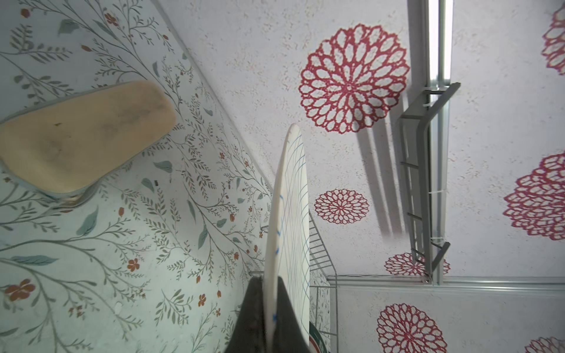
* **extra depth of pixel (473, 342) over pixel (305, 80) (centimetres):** 21
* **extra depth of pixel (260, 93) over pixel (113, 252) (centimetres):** 24
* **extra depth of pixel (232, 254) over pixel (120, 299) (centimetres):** 17
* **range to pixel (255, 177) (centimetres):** 54
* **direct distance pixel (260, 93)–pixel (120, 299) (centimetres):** 42
